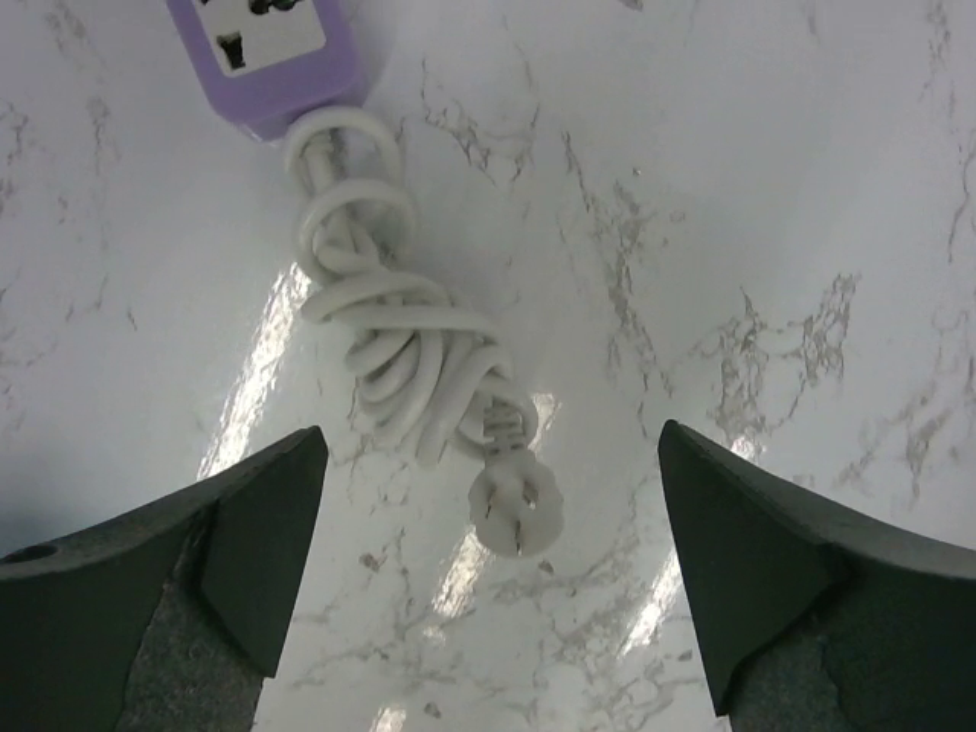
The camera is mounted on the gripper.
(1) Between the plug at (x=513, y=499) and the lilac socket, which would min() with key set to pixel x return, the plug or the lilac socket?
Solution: the lilac socket
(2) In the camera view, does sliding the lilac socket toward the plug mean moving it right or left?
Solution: right
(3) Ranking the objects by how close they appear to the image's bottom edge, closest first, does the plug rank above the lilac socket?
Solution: yes
